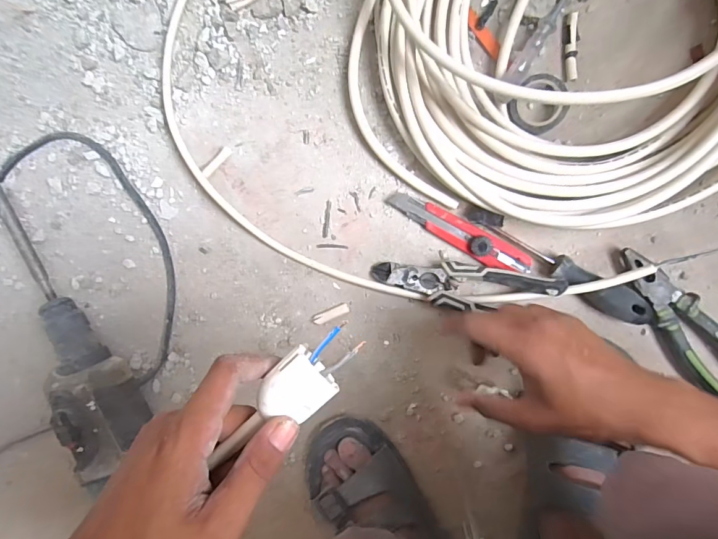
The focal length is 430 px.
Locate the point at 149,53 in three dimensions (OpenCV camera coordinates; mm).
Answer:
(-234, -241, 481)

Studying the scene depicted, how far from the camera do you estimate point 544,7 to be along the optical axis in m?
0.417

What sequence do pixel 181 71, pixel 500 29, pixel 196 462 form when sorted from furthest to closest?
pixel 181 71 > pixel 500 29 > pixel 196 462

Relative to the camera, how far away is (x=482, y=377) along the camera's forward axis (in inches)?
18.62

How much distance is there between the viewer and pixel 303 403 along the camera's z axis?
0.245 m

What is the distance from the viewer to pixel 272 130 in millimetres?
479

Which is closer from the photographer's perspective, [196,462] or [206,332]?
[196,462]

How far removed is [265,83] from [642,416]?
456 mm

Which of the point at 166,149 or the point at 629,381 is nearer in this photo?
the point at 629,381

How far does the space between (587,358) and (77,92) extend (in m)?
0.589

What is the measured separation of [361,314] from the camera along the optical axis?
48.8cm

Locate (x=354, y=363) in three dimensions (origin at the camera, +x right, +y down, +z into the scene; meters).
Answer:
(-0.005, 0.108, 0.494)

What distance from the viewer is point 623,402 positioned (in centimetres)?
28.7

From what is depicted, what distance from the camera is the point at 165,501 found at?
204mm

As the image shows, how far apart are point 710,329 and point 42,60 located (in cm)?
78.2

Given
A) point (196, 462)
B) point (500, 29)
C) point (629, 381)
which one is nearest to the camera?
point (196, 462)

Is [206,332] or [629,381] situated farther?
[206,332]

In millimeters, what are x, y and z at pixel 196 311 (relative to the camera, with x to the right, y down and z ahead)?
(-192, 50, 511)

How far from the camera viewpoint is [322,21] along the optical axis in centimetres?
45.6

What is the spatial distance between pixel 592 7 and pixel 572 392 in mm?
374

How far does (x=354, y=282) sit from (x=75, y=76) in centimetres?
39.8

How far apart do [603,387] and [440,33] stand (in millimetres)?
340

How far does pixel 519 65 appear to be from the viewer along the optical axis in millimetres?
416
